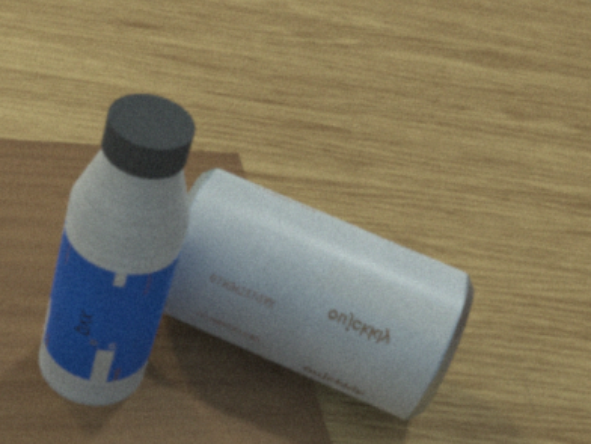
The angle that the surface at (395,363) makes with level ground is 70°.
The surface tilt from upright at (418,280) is 83°.
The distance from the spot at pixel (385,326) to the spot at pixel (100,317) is 11 centimeters.
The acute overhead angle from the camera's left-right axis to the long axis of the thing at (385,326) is 16°.
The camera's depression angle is 39°.
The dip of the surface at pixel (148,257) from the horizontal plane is 90°.
